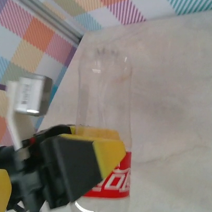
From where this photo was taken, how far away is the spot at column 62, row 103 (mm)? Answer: The spot at column 62, row 103 appears at a camera distance of 647 mm.
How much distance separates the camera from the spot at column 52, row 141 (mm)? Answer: Seen from the camera, the spot at column 52, row 141 lies at a depth of 180 mm.
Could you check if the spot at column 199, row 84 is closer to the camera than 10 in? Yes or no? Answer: No.
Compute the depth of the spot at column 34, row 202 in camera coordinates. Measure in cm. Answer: The distance between the lens and the spot at column 34, row 202 is 18 cm.
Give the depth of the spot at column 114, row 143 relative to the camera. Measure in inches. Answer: Seen from the camera, the spot at column 114, row 143 lies at a depth of 8 in.
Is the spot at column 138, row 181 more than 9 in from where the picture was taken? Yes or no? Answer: Yes.
